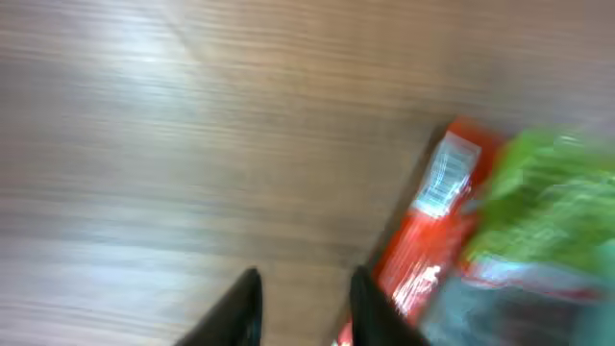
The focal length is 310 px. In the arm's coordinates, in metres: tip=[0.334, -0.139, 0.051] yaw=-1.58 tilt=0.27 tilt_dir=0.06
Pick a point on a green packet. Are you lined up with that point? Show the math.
Green packet: at (548, 201)
Spot straight below the gripper: (308, 220)
Gap right in the image ≈ 0.095 m
Gap up in the image ≈ 0.019 m
Image right, in the arm's axes = (cos(yaw), sin(yaw)) = (cos(-1.58), sin(-1.58)) = (-0.009, -1.000)
Image up, in the arm's axes = (-sin(yaw), cos(yaw)) = (1.000, -0.009)
Move = gap right · image right + gap up · image up = 0.095 · (-0.009, -1.000) + 0.019 · (1.000, -0.009) = (0.018, -0.095) m
Target = tip + move = (0.334, -0.139) + (0.018, -0.095) = (0.352, -0.234) m
Length of the move = √(0.018² + (-0.095)²) = 0.097 m
Lined up (within 0.02 m)? 0.097 ≥ 0.02, so no
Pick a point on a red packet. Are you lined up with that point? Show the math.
Red packet: at (433, 231)
Spot straight below the gripper: (308, 220)
Gap right in the image ≈ 0.057 m
Gap up in the image ≈ 0.000 m
Image right, in the arm's axes = (cos(yaw), sin(yaw)) = (cos(-1.58), sin(-1.58)) = (-0.009, -1.000)
Image up, in the arm's axes = (-sin(yaw), cos(yaw)) = (1.000, -0.009)
Move = gap right · image right + gap up · image up = 0.057 · (-0.009, -1.000) + 0.000 · (1.000, -0.009) = (-0.001, -0.057) m
Target = tip + move = (0.334, -0.139) + (-0.001, -0.057) = (0.333, -0.196) m
Length of the move = √((-0.001)² + (-0.057)²) = 0.057 m
Lined up (within 0.02 m)? 0.057 ≥ 0.02, so no
